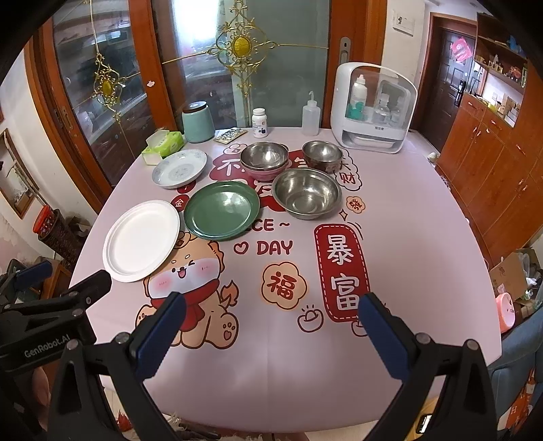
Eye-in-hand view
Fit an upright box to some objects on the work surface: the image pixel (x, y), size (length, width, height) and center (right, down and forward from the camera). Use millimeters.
- green plate: [219, 211], [170, 149, 18], [-115, -26, 465] mm
- stainless steel bowl: [306, 193], [142, 131, 43], [79, -59, 470] mm

